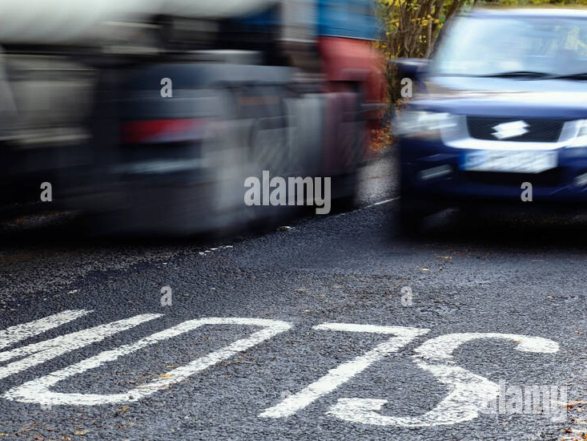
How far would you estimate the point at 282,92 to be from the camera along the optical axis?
10.8 meters

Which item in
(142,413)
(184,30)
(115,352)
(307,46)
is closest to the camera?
(142,413)

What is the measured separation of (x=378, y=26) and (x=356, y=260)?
17.4 ft

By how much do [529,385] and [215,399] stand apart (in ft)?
4.91

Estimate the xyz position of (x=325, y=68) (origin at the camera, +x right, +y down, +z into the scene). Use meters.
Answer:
(0.31, -1.46, 11.81)

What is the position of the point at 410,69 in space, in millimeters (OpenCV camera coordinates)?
(990, -1278, 10429)

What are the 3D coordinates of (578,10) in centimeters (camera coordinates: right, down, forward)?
(252, -185, 1088)

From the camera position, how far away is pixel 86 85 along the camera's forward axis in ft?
27.1

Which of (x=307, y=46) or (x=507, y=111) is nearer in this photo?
(x=507, y=111)

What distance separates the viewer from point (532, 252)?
973 cm

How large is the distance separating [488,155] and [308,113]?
2343 millimetres

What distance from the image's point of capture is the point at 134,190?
8.82m

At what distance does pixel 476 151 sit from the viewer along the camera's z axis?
31.3 ft

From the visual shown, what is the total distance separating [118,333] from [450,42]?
5.19m

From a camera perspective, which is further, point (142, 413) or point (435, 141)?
point (435, 141)

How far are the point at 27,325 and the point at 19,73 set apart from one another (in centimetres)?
152

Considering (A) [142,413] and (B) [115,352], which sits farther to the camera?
(B) [115,352]

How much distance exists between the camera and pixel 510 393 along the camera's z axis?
5.66m

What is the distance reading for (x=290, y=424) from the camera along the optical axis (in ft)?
16.9

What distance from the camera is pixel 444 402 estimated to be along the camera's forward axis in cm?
549

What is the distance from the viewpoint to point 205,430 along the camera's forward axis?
16.6 ft

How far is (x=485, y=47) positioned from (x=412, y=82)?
0.75 meters

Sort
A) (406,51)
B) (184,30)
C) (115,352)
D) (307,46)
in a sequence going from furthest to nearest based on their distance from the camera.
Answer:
(406,51)
(307,46)
(184,30)
(115,352)
